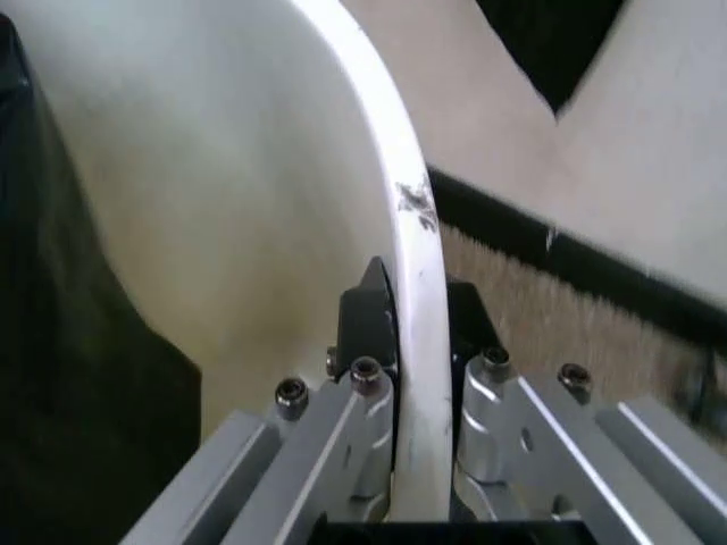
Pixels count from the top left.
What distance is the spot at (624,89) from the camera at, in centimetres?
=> The spot at (624,89) sits about 22.2 centimetres away.
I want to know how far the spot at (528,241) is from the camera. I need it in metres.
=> About 0.351 metres.
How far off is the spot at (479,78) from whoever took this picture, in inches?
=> Its depth is about 10.3 inches.
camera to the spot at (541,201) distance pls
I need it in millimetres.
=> About 311 millimetres from the camera.
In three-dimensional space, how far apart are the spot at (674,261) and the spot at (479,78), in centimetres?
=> Roughly 18.7 centimetres.
